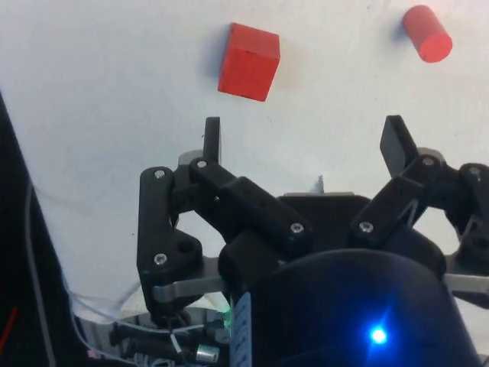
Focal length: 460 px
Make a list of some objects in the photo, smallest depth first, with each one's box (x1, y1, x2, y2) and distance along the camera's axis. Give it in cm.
red cylinder: [403, 5, 452, 63]; 41.2 cm
red cube: [218, 23, 280, 102]; 42.7 cm

